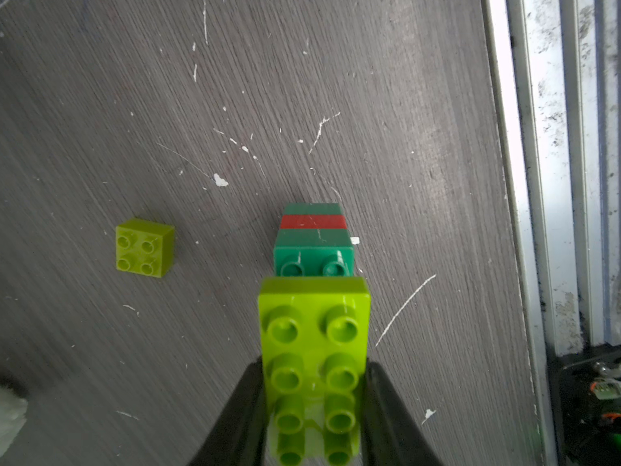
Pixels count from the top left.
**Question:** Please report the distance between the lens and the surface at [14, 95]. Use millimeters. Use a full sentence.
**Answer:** The surface at [14, 95] lies at roughly 173 millimeters from the camera.

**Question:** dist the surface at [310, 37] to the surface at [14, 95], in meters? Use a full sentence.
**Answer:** The vector from the surface at [310, 37] to the surface at [14, 95] has a length of 0.195 meters.

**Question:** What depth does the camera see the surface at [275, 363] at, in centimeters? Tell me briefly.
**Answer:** The surface at [275, 363] sits 7.3 centimeters from the camera.

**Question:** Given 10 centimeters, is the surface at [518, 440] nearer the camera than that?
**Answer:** no

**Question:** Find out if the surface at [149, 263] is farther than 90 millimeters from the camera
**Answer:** yes

